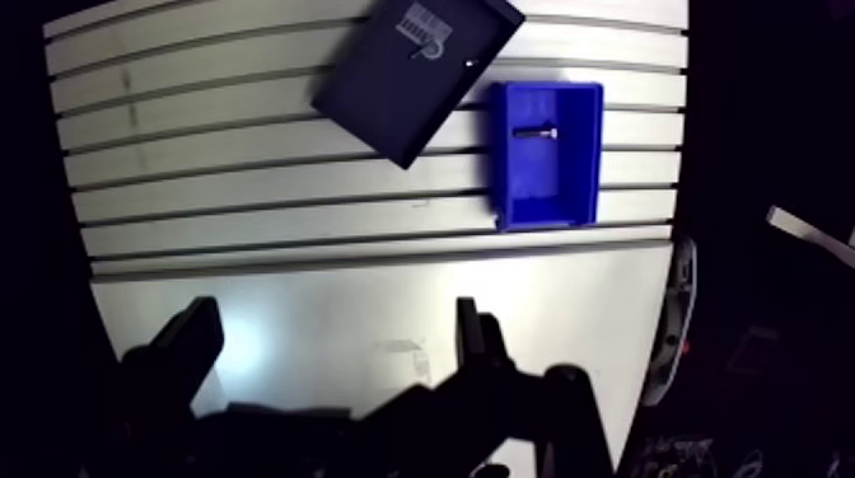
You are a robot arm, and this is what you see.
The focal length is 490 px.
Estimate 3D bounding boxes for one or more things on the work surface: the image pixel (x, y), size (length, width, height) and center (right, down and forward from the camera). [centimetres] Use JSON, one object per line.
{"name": "blue plastic bin", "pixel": [536, 182], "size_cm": [16.1, 11.2, 7.4], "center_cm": [12.4, -8.8, 51.0]}

